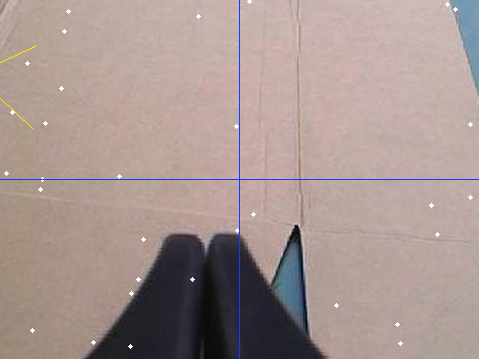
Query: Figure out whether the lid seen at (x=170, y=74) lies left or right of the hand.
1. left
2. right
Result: 1
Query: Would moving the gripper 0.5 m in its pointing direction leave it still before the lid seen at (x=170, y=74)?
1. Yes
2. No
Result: 2
